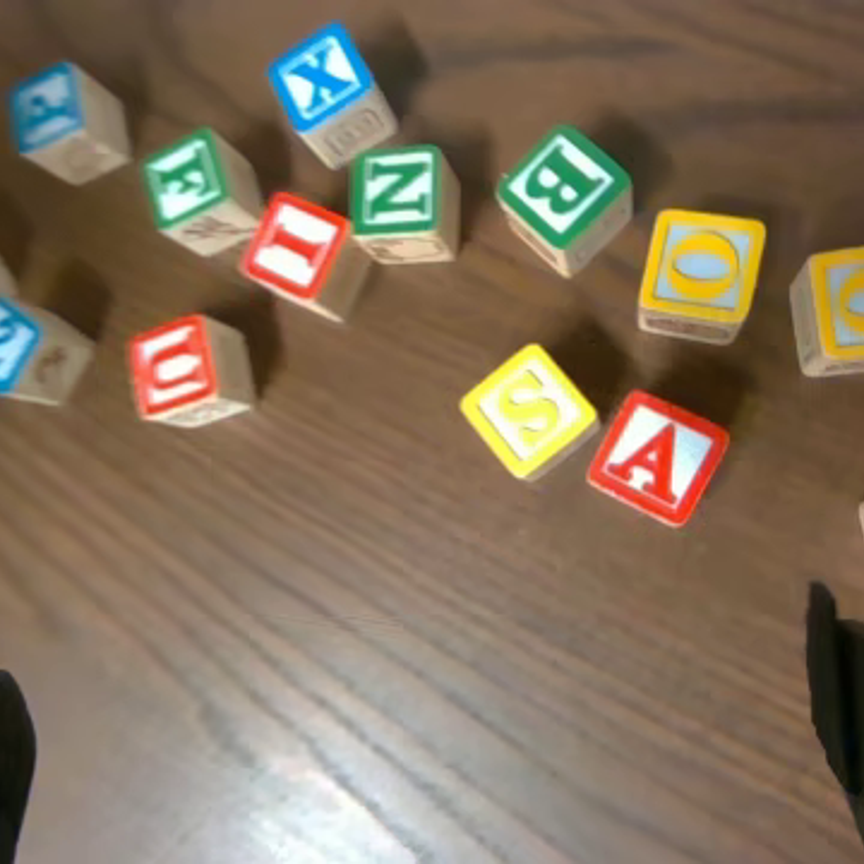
A vertical partition drawn in the image halfway between the red-edged block near (661, 447) and the yellow block near (529, 411) splits the picture in two. Which part holds the red-edged block near (661, 447): left or right? Answer: right
If you read the photo like a line of English text, does the red-edged block near (661, 447) come before or after the middle? Answer: after
